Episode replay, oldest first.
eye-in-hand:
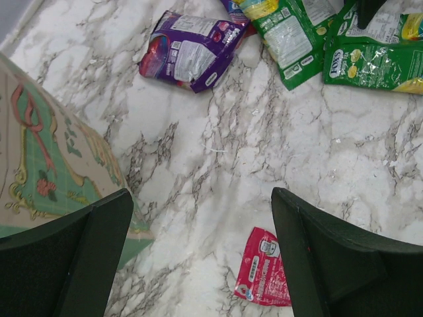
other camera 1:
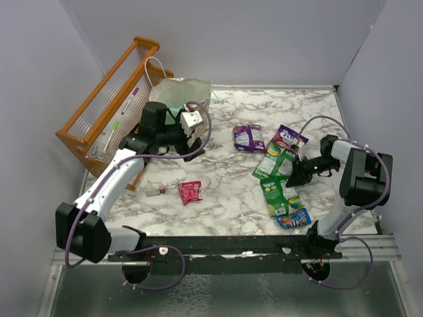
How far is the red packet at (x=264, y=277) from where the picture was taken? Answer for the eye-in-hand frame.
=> 12.5 in.
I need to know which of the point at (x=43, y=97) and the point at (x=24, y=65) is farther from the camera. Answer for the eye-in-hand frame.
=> The point at (x=24, y=65).
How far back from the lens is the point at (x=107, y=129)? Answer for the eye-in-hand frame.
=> 15.6 in.
